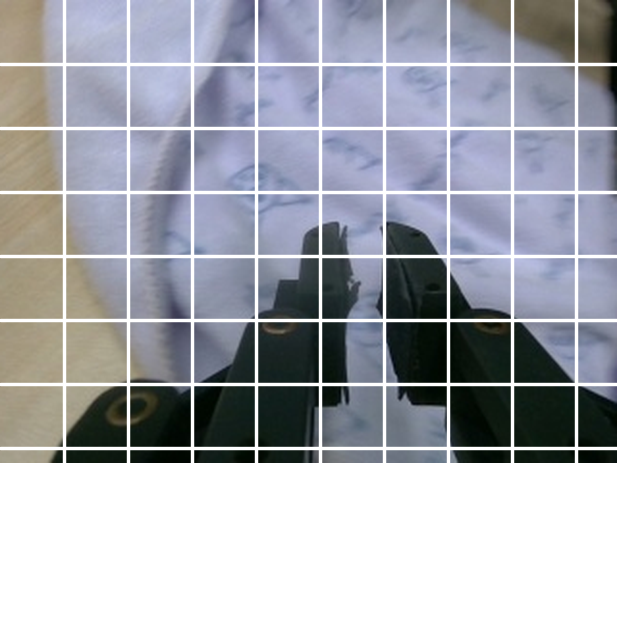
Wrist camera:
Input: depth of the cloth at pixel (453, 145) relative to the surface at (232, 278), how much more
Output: 2.8 inches
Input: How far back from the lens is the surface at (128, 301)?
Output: 4.0 inches
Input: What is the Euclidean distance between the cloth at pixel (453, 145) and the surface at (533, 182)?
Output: 1.6 inches
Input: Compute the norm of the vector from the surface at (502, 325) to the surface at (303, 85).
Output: 5.8 inches
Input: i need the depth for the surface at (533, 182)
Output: 7.5 inches
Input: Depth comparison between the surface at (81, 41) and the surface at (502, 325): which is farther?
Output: The surface at (81, 41)
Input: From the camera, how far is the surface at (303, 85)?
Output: 7.5 inches
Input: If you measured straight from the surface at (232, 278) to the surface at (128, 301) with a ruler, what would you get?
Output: 1.1 inches
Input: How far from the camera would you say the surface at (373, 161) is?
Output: 7.0 inches
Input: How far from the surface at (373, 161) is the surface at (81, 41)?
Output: 4.8 inches
